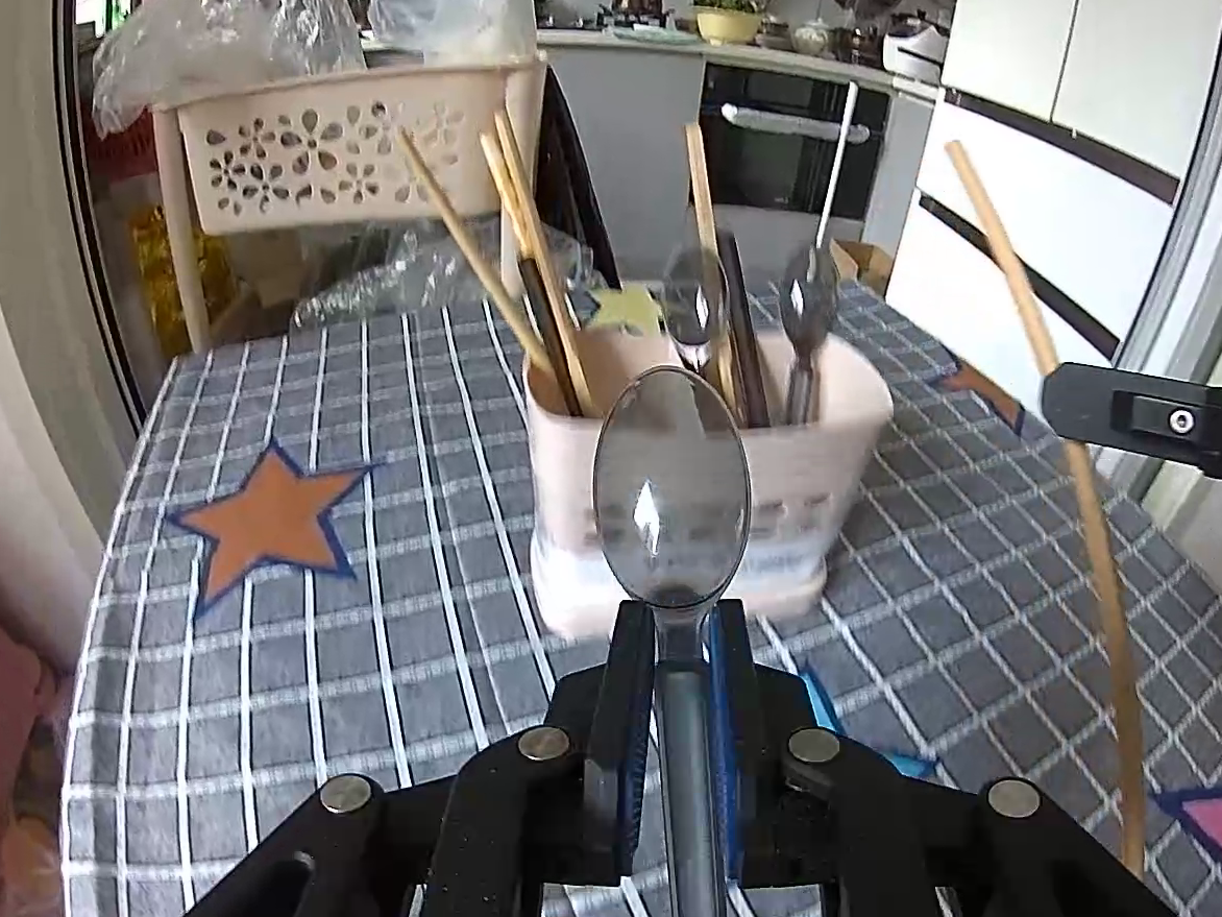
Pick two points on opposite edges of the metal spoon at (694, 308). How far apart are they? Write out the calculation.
Physical size ≈ 3.0 cm
Edge pixels: (662, 311), (725, 307)
Apparent size = sqrt((725 - 662)^2 + (311 - 307)^2) = 63 px
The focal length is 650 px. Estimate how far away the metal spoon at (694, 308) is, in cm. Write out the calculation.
Distance from the camera = focal length * physical size / apparent size = 650 * 3.0 / 63 = 31.0 cm
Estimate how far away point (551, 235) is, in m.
0.606
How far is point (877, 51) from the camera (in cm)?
181.1
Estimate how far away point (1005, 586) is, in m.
0.373
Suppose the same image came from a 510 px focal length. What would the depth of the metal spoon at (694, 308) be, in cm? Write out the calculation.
Distance from the camera = focal length * physical size / apparent size = 510 * 3.0 / 63 = 24.3 cm
